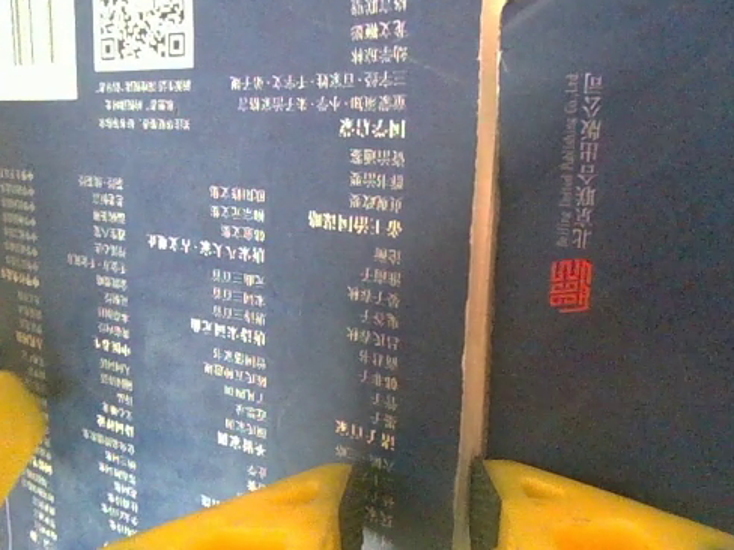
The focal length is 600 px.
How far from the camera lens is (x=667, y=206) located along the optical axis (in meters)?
0.07

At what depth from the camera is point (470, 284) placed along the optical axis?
81 millimetres

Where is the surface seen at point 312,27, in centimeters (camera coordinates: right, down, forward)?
(-0.8, -3.6, 8.8)

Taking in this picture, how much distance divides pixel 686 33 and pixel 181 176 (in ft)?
0.27

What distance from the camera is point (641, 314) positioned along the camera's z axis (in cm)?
7.5

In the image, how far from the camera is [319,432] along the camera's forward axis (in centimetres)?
9.8

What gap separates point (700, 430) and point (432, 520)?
41 mm

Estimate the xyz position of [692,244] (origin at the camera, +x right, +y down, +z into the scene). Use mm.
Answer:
(40, -4, 71)

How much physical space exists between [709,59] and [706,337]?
0.03 meters

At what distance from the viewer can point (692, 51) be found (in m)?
0.07

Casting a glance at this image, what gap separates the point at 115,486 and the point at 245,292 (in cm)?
5.8

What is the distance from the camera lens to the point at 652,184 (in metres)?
0.07

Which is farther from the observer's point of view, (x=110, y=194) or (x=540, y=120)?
(x=110, y=194)

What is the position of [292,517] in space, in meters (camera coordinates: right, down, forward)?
(-0.009, 0.030, 0.073)

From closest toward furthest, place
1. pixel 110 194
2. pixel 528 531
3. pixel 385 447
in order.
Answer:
1. pixel 528 531
2. pixel 385 447
3. pixel 110 194

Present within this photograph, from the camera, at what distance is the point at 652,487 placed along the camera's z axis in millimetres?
77

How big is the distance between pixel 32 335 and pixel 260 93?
0.08 meters

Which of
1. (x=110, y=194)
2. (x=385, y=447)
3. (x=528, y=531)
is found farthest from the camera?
(x=110, y=194)

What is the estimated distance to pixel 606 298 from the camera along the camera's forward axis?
7.7 cm

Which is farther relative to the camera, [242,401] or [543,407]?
[242,401]

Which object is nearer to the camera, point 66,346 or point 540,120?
point 540,120

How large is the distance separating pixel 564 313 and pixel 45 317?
0.11m

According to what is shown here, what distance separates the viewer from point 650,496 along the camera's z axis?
78 mm
